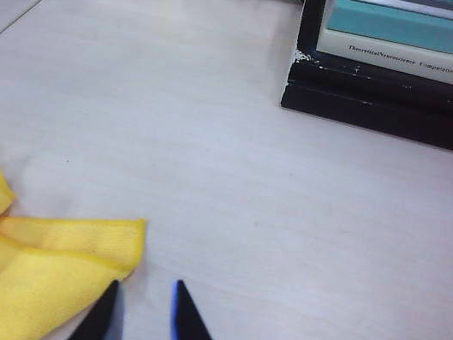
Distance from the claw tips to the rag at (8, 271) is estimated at 179 millimetres.
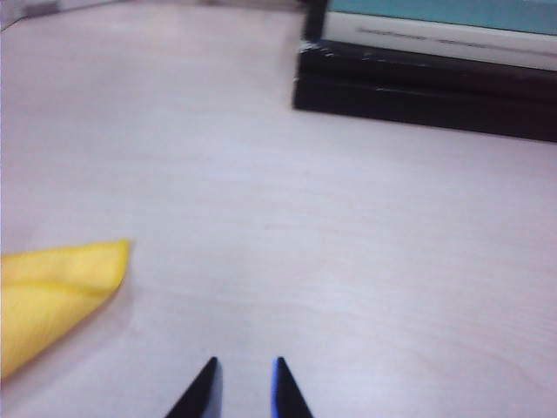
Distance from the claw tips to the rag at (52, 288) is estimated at 138 millimetres.
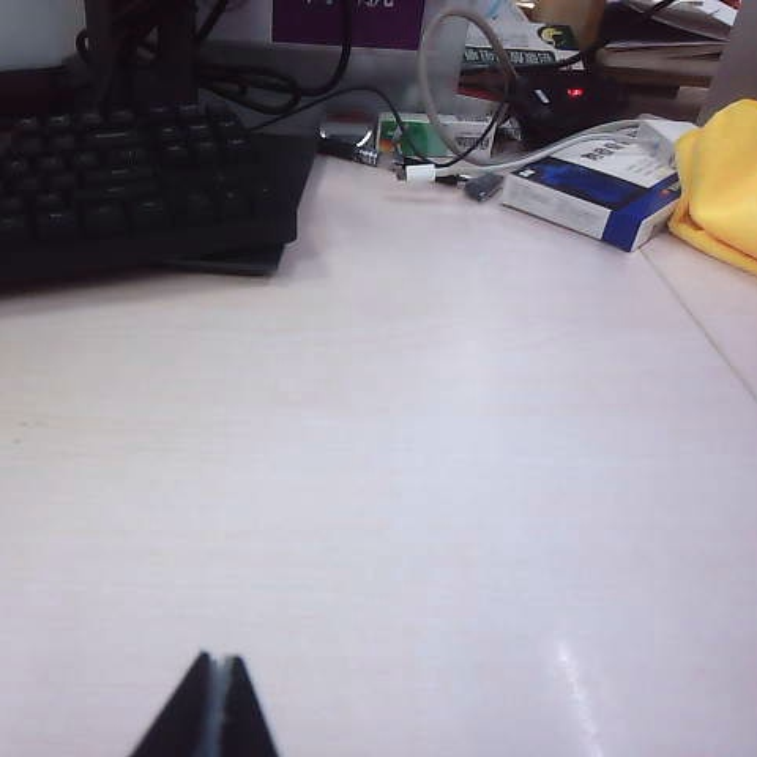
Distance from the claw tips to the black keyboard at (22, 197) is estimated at 349 millimetres.
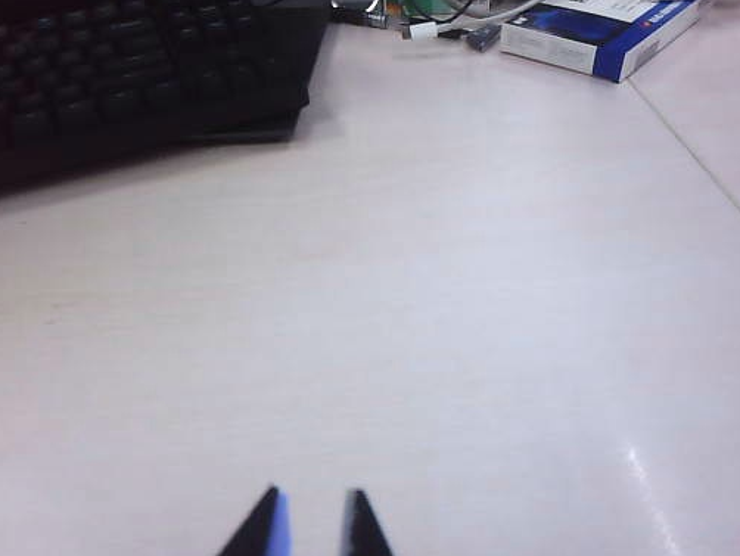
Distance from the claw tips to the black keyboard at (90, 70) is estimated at 373 millimetres.
